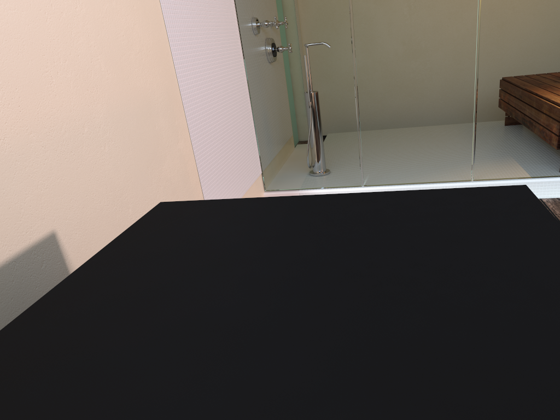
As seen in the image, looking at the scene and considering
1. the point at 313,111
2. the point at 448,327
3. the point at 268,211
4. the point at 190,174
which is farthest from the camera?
the point at 313,111

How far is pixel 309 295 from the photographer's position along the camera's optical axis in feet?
2.18

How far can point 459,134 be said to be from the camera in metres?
2.94

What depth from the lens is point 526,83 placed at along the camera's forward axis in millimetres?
2751

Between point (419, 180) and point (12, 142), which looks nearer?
point (12, 142)

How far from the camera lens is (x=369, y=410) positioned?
460 millimetres

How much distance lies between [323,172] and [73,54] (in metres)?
2.04

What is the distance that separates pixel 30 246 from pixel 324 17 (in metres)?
2.25

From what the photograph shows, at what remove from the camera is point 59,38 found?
1315mm

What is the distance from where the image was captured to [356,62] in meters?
2.88

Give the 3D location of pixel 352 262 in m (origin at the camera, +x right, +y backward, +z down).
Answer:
(0.11, -0.74, 0.05)

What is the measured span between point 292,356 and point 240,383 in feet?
0.22

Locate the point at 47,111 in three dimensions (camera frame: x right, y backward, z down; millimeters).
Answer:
(-600, -1249, -303)

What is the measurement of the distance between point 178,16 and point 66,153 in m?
1.05

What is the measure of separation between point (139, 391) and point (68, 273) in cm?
89

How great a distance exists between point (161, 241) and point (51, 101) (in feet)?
2.05

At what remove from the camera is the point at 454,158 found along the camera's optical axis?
3005mm

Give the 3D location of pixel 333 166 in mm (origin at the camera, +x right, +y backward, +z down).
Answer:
(353, -3173, -412)

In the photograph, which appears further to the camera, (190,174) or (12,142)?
(190,174)

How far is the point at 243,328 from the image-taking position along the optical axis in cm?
61

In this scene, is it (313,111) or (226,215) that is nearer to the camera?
(226,215)

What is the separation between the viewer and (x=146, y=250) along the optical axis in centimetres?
88

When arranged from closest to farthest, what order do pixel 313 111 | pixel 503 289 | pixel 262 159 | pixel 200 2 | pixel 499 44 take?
pixel 503 289 → pixel 200 2 → pixel 499 44 → pixel 313 111 → pixel 262 159
